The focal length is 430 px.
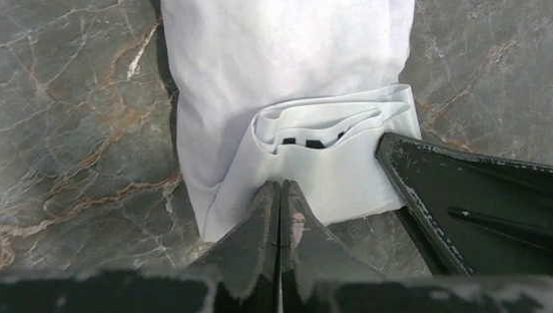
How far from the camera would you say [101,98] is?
13.1cm

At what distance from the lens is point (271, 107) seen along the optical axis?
13.9cm

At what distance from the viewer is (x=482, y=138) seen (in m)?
0.23

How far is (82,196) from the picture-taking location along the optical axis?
13.3 cm

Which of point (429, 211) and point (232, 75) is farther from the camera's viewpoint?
point (429, 211)

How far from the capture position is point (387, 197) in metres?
0.17

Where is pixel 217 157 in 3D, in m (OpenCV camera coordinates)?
(-0.019, 0.000, 0.139)

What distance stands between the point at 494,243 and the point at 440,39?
0.10 meters

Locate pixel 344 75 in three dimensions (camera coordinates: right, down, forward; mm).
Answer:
(24, -29, 152)

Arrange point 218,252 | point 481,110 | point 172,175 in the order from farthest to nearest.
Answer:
point 481,110 > point 172,175 > point 218,252

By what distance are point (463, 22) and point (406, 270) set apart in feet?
0.41

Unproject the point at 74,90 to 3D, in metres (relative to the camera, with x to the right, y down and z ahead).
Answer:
(-0.059, -0.019, 0.127)

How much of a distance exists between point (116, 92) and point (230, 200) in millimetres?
48

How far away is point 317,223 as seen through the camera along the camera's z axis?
0.10 meters

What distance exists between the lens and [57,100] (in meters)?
0.12

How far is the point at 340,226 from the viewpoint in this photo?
18.8 cm

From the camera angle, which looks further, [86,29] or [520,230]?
[520,230]

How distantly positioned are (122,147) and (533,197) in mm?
143

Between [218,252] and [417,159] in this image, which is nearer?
[218,252]

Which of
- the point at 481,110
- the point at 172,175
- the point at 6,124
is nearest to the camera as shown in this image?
the point at 6,124

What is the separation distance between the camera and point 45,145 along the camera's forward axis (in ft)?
0.41

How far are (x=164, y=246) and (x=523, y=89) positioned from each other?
213 millimetres

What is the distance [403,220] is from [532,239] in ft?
0.15
